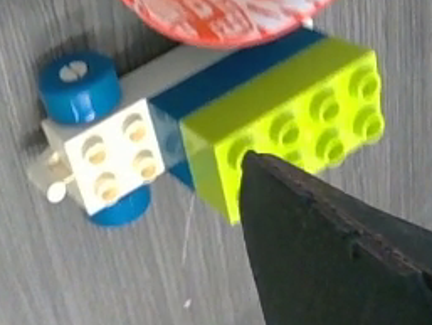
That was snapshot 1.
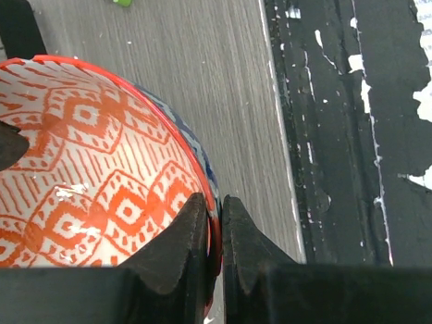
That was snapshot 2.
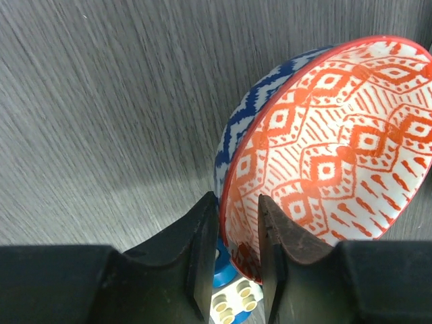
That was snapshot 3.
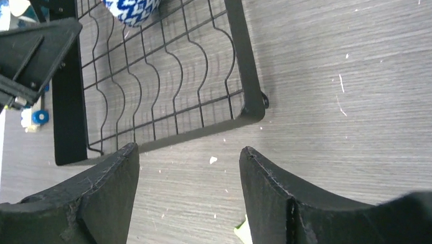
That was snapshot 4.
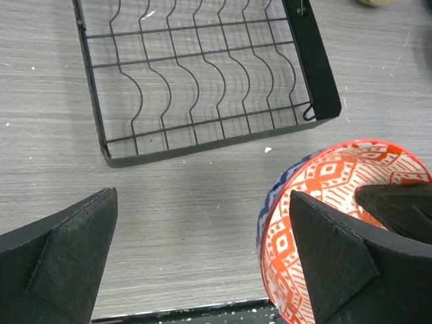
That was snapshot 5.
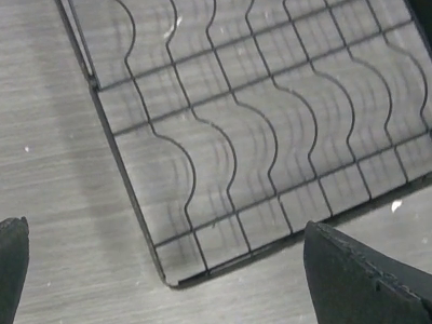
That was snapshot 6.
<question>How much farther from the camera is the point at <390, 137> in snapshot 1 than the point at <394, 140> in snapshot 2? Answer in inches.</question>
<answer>3.5 in.</answer>
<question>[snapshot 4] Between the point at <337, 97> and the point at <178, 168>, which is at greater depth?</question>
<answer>The point at <178, 168>.</answer>
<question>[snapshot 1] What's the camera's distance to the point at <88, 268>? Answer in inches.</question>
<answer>11.9 in.</answer>
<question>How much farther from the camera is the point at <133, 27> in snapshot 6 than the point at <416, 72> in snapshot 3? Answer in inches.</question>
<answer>10.3 in.</answer>
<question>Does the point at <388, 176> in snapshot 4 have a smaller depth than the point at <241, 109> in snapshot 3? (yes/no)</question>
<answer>No.</answer>
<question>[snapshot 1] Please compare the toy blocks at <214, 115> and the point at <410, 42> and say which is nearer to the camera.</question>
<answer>The toy blocks at <214, 115>.</answer>
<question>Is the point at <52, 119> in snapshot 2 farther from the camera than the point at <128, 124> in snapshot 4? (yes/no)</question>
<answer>No.</answer>
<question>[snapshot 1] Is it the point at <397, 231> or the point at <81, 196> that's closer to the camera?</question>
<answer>The point at <397, 231>.</answer>
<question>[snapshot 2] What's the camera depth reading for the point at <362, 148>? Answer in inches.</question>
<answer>12.0 in.</answer>
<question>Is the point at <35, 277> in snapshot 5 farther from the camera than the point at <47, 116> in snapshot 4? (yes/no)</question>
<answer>No.</answer>
